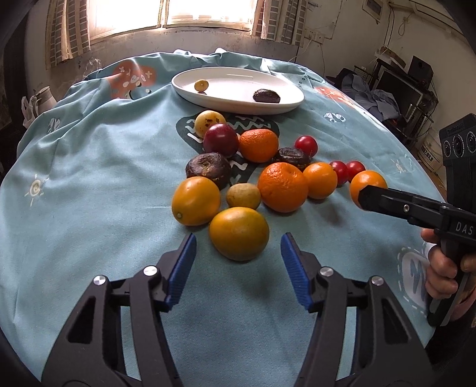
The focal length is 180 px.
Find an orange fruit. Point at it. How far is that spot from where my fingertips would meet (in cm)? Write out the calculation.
Where the fingertips would meet: pixel (237, 236), depth ≈ 13.1 cm
Orange fruit: pixel (283, 188), depth ≈ 14.4 cm
Ahead = object depth - fingertip depth = 14.4 - 13.1 = 1.3 cm
Right of the fingertips ≈ 3.7 cm
Down from the fingertips ≈ -3.5 cm
Straight-line distance = √(ahead² + right² + down²) = √(1.3² + 3.7² + (-3.5)²) = 5.3 cm
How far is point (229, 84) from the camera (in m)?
0.37
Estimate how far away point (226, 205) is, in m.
0.16
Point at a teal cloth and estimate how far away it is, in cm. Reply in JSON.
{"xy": [88, 190], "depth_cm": 14.6}
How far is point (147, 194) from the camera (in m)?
0.16
